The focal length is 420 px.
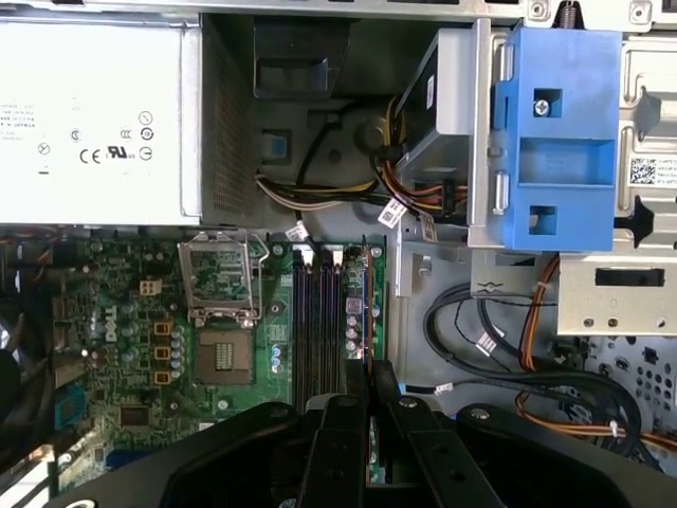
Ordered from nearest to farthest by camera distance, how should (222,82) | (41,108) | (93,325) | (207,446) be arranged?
(207,446) → (41,108) → (222,82) → (93,325)

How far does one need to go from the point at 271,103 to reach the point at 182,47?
15.5 cm

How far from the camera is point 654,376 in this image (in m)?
0.24

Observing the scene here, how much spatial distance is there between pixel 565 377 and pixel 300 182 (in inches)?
9.09

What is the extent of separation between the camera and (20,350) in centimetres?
23.2

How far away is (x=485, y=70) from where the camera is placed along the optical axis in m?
0.16

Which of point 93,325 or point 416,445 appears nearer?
point 416,445

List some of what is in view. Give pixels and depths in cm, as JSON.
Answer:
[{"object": "motherboard", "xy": [126, 340], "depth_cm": 30.9}, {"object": "ram", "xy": [365, 318], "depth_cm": 30.7}, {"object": "processor socket", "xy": [224, 350], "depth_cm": 31.1}]

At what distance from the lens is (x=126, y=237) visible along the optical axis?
30.9 cm

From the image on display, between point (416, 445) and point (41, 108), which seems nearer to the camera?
point (416, 445)

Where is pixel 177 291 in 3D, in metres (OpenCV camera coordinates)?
(-0.120, 0.024, 0.307)

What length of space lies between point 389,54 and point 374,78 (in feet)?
0.18

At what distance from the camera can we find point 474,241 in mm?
166

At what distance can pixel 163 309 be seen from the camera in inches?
12.13

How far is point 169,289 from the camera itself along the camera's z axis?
0.31 meters

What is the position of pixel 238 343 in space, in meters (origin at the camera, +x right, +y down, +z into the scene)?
(-0.075, 0.062, 0.309)

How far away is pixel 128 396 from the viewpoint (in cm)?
31.2
